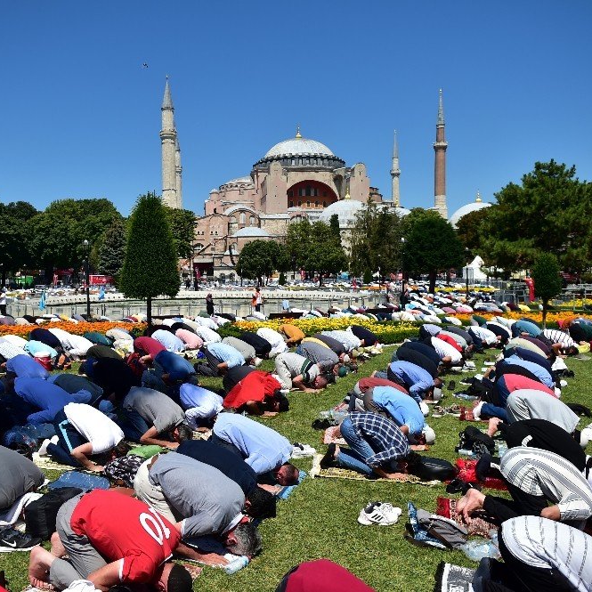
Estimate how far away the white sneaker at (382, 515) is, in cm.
503.5
